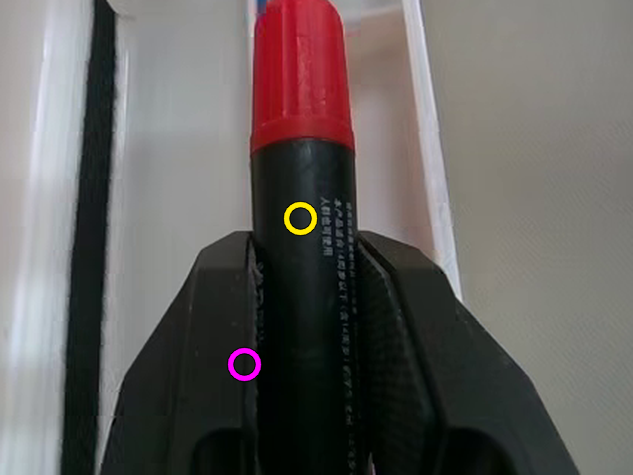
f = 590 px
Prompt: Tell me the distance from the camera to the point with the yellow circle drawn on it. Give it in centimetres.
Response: 8.8 cm

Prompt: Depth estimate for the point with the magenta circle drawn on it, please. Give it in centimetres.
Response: 6.4 cm

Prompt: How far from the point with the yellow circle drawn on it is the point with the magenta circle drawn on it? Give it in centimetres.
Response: 3.0 cm

